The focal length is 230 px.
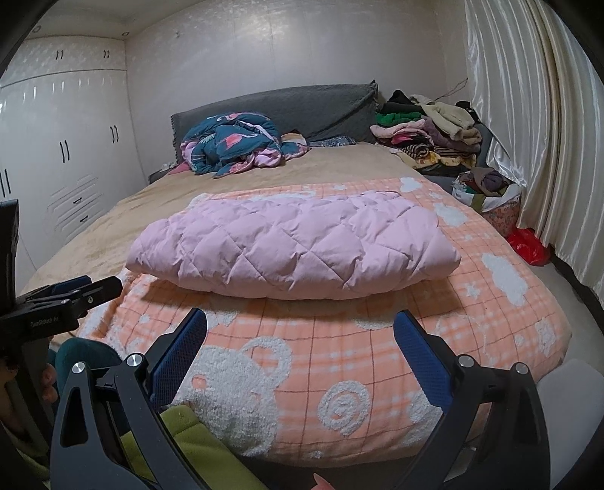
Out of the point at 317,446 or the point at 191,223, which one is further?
the point at 191,223

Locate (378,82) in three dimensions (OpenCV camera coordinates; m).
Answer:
(0.804, -1.705, 1.848)

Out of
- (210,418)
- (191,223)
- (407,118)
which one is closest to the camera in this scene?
(210,418)

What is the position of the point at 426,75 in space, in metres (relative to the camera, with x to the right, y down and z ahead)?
(1.355, -1.861, 1.702)

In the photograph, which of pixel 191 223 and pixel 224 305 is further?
pixel 191 223

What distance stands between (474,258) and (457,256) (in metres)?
0.186

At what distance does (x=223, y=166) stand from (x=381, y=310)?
1.449m

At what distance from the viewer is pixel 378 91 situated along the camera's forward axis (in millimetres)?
1895

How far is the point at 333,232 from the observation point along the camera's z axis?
338 mm

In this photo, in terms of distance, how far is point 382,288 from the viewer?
293 millimetres

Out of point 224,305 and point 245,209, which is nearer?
point 224,305

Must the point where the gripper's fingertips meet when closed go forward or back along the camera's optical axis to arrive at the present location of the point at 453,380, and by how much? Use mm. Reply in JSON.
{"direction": "back", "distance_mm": 71}

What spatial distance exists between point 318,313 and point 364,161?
110.4cm

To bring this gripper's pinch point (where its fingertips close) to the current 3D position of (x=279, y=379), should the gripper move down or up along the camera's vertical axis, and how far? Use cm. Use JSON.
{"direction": "down", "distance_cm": 13.1}

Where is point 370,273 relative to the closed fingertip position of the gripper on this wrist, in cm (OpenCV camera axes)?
(8.8, -0.3, 15.6)

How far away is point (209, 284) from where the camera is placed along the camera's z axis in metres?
0.342

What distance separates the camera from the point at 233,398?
24.5cm

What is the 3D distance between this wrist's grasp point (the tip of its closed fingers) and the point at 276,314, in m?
0.229

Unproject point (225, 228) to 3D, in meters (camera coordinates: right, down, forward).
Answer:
(-0.124, -0.031, 0.366)

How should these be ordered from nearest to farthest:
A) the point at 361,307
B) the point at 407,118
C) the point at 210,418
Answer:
the point at 210,418
the point at 361,307
the point at 407,118

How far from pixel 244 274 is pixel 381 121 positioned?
2.013 metres

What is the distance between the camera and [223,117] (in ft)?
5.067

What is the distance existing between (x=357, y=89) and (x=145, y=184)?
113.32 inches

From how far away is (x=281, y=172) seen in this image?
1166 mm

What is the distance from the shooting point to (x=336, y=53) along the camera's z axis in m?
1.732

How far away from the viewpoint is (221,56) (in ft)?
5.808

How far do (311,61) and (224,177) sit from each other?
1.688 meters
